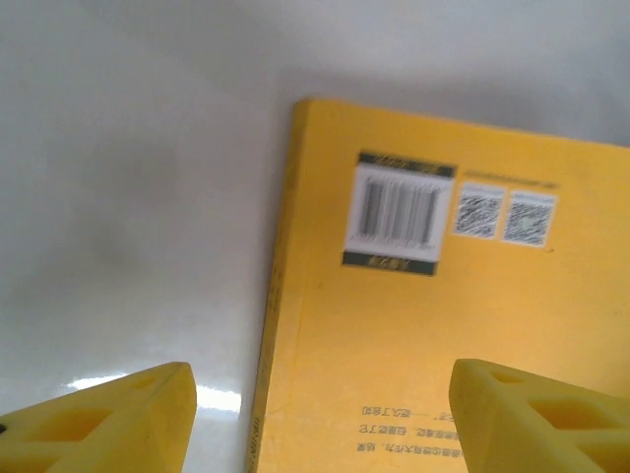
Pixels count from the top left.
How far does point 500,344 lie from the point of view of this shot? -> It's 13.9 cm away.
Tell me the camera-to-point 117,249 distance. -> 11.5 cm or so.
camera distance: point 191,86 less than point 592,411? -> no
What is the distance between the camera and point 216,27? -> Roughly 11.7 cm from the viewpoint.
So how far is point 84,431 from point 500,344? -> Straight line: 12.9 cm.
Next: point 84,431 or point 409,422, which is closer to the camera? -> That would be point 84,431.
